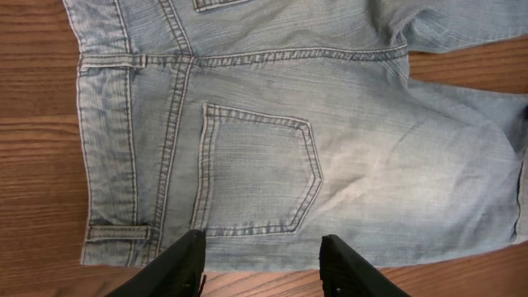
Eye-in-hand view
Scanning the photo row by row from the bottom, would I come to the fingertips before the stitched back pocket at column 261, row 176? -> Yes.
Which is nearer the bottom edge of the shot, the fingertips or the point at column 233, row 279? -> The point at column 233, row 279.
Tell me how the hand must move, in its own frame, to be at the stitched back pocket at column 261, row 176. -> 0.1 inches to the left, 3.0 inches down and 6.6 inches forward.
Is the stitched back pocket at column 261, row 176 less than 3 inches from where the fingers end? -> No.
